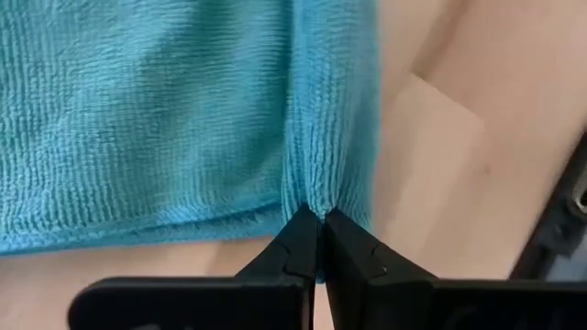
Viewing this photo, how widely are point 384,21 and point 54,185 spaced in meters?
0.136

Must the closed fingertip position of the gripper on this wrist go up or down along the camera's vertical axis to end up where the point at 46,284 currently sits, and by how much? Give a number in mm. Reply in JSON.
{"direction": "down", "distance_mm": 25}

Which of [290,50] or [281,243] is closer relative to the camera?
[281,243]

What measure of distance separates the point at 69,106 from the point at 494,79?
0.174m

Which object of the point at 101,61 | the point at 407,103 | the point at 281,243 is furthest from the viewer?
the point at 407,103

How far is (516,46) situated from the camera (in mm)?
137

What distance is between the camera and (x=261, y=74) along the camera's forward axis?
10.6 cm

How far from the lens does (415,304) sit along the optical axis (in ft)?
0.137

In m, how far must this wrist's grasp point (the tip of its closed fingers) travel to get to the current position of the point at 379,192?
0.037

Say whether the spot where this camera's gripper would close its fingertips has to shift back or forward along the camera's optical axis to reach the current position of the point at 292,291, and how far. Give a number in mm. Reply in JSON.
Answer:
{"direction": "back", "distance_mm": 75}

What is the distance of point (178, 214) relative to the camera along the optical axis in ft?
0.354

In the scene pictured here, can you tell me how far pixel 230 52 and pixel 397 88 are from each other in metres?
0.071

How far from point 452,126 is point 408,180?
1.27 inches

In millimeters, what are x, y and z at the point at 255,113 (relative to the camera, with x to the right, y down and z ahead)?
(-15, -20, 108)

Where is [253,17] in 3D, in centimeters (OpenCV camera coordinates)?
(-1.5, -5.3, 10.5)

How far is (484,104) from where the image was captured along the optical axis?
0.454 ft

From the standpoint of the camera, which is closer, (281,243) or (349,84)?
(281,243)

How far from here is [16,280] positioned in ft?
0.357

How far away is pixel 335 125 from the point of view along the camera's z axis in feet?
0.331

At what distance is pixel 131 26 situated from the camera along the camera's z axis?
0.097 metres

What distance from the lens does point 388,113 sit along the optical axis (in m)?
0.128

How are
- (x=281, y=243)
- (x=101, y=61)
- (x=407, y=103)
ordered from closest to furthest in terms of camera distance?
(x=281, y=243) < (x=101, y=61) < (x=407, y=103)

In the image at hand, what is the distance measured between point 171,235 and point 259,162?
0.043m

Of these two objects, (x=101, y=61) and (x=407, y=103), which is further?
(x=407, y=103)

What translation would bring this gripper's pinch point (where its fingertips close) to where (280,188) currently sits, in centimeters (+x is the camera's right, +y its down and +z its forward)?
(-1.6, -1.1, 0.3)

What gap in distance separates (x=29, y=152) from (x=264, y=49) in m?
0.085

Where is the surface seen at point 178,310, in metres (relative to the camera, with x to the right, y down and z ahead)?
(-0.014, 0.017, 0.035)
